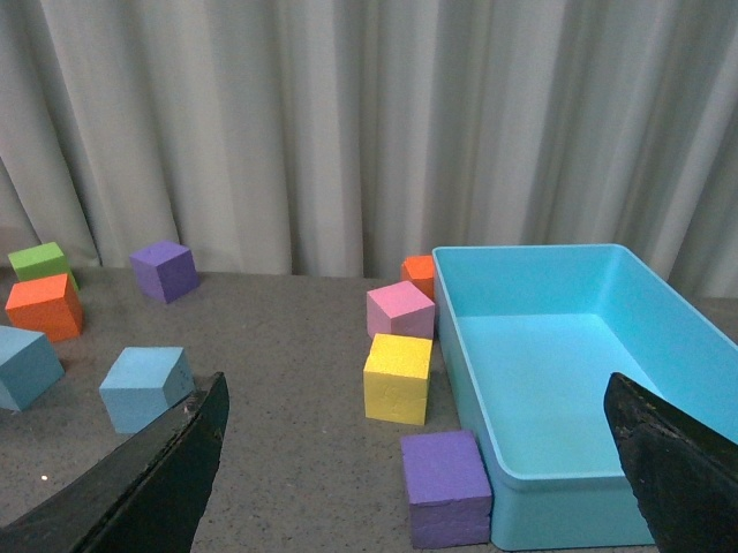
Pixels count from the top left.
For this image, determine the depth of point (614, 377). Point (614, 377) sits about 99mm away.
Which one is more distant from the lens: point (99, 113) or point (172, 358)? Point (99, 113) is more distant.
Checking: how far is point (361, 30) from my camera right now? 566mm.
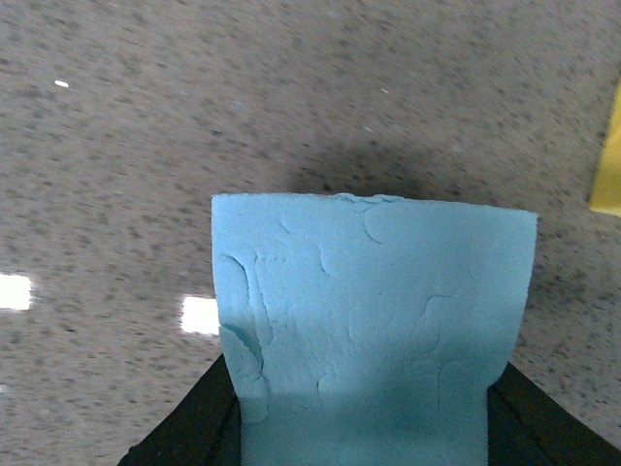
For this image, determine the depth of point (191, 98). Point (191, 98) sits about 147mm away.
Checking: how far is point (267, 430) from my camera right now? 72mm.
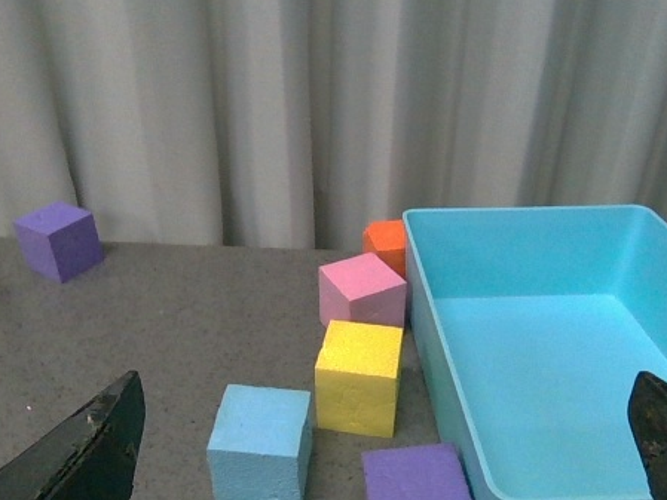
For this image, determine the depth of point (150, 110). Point (150, 110) sits about 620mm away.
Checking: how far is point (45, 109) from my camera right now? 642mm.
